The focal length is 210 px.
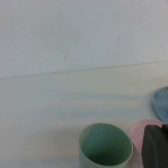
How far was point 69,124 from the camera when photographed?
1.441ft

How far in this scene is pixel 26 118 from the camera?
44.4cm

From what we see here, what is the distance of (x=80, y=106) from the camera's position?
48.3 centimetres

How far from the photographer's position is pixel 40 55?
529 millimetres

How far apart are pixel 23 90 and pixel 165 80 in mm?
388

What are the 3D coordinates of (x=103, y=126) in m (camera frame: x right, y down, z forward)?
(0.030, 0.067, 0.338)

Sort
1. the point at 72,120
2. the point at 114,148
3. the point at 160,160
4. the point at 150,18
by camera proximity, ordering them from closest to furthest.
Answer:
the point at 160,160 < the point at 114,148 < the point at 72,120 < the point at 150,18

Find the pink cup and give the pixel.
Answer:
(140, 131)

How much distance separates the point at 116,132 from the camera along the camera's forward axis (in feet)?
1.098

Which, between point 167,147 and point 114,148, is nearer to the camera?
point 167,147

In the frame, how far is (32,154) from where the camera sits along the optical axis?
37.7 centimetres

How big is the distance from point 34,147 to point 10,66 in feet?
0.759

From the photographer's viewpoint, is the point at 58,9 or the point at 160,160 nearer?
the point at 160,160

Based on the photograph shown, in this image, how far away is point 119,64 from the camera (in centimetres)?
62.4

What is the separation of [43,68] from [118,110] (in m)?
0.224

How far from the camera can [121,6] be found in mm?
504

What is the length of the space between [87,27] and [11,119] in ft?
0.907

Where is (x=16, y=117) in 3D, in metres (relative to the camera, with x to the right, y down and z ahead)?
(-0.144, 0.072, 0.448)
